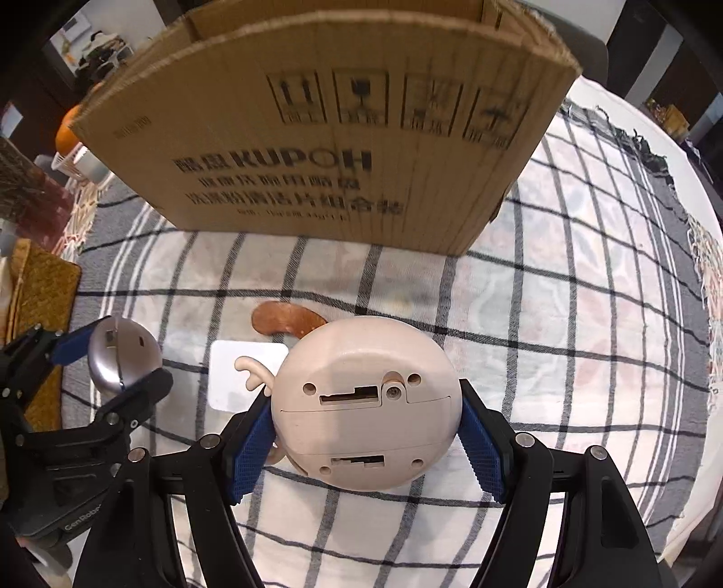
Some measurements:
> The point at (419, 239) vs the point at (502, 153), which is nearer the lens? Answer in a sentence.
Pretty sure it's the point at (502, 153).
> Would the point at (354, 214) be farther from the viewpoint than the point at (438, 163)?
yes
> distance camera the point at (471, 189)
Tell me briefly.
10.4 cm from the camera.
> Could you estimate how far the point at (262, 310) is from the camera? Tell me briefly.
About 16.8 cm.
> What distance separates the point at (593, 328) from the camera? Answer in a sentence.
It's roughly 16.6 cm from the lens.
